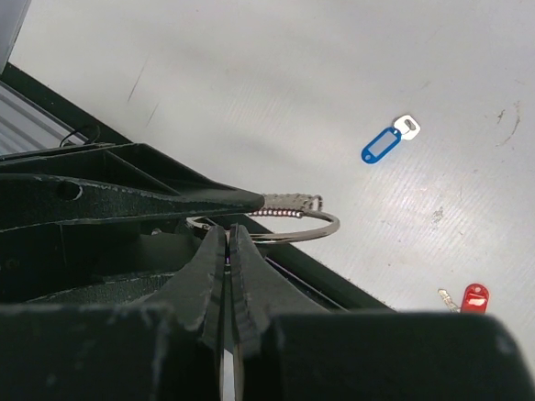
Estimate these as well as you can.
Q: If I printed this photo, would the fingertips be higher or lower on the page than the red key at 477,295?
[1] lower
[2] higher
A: [2] higher
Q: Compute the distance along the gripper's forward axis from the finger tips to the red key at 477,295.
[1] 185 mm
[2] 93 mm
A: [2] 93 mm
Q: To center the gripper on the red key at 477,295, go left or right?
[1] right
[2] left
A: [1] right
